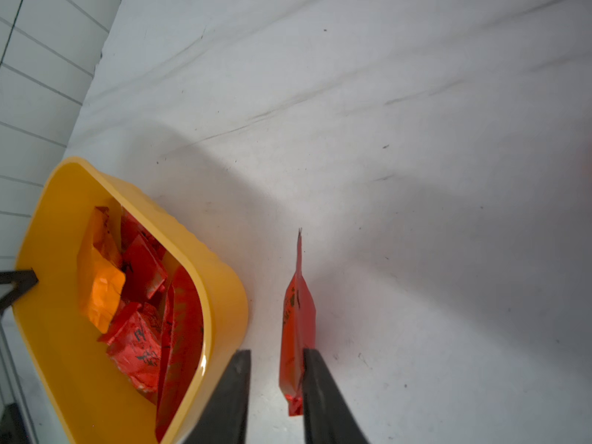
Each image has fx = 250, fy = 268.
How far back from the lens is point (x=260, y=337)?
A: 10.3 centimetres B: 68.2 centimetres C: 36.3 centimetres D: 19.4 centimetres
D
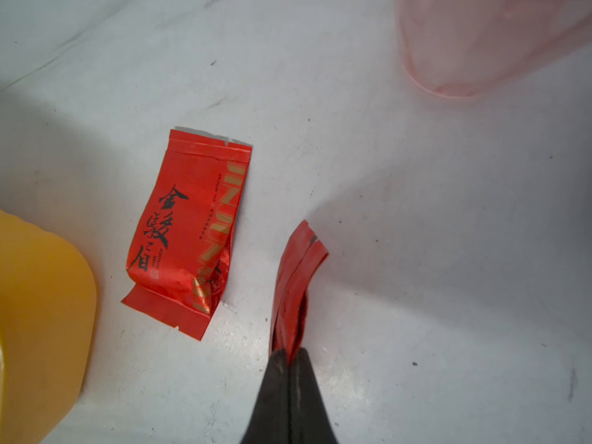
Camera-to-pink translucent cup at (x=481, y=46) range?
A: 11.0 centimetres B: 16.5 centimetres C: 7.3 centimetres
A
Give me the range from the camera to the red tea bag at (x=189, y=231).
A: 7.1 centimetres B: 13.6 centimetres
B
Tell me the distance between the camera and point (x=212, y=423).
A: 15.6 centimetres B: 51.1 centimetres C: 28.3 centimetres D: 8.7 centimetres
A
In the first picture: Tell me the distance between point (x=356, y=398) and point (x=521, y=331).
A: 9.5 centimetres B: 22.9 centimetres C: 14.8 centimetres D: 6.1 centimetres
A
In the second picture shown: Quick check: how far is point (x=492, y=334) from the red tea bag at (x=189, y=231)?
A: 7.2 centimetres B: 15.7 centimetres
B
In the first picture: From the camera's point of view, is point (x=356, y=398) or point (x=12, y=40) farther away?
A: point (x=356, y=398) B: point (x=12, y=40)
B
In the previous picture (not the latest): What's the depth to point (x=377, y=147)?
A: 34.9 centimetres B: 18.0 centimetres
B
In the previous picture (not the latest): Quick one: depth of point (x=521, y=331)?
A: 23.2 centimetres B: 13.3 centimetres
B
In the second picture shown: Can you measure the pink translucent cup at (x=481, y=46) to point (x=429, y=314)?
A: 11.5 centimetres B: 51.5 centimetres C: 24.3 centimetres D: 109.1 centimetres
A
